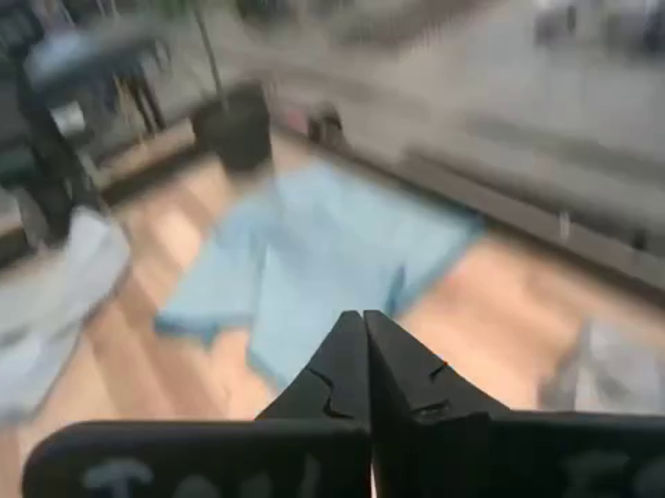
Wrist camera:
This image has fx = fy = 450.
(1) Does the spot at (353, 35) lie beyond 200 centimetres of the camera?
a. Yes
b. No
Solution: a.
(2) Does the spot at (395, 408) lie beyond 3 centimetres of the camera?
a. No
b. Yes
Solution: b.
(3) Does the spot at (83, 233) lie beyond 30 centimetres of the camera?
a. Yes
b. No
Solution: a.
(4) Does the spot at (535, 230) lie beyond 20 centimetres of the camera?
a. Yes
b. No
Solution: a.
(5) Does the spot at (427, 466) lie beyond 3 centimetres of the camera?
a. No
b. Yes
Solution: b.
